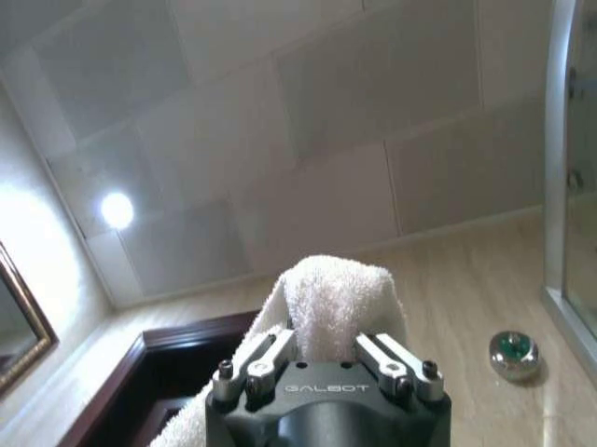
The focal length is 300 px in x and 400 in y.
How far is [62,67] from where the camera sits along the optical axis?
3.829ft

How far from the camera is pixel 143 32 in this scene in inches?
41.43

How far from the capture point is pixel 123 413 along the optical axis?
1003 mm

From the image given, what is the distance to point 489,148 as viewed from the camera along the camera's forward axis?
3.084 feet

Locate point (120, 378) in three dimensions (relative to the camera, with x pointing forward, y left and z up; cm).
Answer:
(104.8, 63.0, -39.6)

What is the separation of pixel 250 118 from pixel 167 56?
33.5 centimetres

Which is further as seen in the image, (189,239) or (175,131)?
(189,239)

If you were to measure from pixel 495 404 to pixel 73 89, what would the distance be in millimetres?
1572

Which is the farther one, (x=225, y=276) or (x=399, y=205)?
(x=225, y=276)

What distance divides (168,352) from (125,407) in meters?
0.180

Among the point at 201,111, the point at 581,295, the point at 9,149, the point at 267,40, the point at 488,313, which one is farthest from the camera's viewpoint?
the point at 9,149

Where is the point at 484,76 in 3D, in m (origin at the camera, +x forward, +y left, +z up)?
(0.879, -0.537, 0.332)

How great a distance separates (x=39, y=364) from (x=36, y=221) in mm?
453

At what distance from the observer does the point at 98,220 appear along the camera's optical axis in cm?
138.7

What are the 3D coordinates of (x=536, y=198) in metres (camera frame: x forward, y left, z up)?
(0.927, -0.729, 0.067)

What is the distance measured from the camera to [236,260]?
1288 millimetres

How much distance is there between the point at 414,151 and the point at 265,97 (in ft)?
1.701

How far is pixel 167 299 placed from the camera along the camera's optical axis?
56.30 inches

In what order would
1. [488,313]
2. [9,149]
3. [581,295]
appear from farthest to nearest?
[9,149], [488,313], [581,295]

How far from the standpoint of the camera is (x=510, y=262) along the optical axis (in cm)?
85.1

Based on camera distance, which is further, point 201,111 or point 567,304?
point 201,111

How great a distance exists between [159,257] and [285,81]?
84.4cm

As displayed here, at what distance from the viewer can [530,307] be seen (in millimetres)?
722
